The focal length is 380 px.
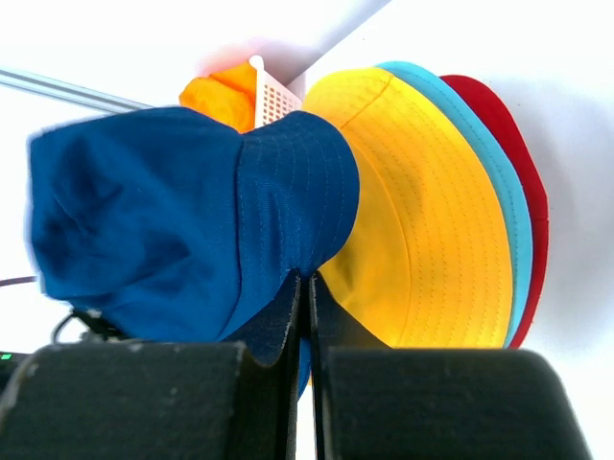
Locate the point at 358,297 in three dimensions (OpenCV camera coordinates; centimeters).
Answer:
(2.1, 2.9, 16.9)

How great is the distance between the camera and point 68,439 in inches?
1.17

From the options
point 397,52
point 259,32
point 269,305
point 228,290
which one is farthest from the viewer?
point 259,32

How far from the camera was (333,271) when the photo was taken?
0.547 ft

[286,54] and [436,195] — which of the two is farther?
[286,54]

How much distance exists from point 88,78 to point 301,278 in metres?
0.772

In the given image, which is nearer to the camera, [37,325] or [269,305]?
[269,305]

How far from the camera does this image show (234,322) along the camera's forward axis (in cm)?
16.1

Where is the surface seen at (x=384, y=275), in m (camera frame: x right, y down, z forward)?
(0.033, 0.019, 0.168)

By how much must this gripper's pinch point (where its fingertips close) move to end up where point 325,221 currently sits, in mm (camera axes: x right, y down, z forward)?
(7, -21, -1)

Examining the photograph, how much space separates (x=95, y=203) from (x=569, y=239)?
316 millimetres

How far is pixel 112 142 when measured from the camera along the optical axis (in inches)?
6.05

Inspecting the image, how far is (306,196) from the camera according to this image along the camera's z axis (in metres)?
0.147

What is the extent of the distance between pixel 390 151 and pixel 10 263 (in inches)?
31.03

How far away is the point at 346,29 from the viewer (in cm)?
55.3

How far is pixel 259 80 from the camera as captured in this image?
55.5 centimetres

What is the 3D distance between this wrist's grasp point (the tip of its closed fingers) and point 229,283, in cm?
3.4

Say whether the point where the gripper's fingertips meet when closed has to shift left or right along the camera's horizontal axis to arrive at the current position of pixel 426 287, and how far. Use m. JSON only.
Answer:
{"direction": "right", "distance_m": 0.052}

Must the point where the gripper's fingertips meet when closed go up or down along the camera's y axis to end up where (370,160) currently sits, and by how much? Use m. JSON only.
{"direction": "up", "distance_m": 0.049}

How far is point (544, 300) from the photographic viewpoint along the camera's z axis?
0.963 ft

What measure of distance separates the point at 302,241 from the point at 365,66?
1.460ft

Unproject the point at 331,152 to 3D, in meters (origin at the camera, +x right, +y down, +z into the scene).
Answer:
(0.008, -0.033, 0.157)

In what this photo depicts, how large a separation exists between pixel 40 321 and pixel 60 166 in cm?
71.4

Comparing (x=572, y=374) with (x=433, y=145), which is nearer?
(x=433, y=145)

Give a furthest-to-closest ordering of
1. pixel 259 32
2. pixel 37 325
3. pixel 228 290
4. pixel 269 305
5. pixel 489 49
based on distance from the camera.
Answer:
pixel 37 325
pixel 259 32
pixel 489 49
pixel 228 290
pixel 269 305

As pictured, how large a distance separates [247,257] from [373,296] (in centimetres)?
5.9

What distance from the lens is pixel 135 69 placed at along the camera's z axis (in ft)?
2.215
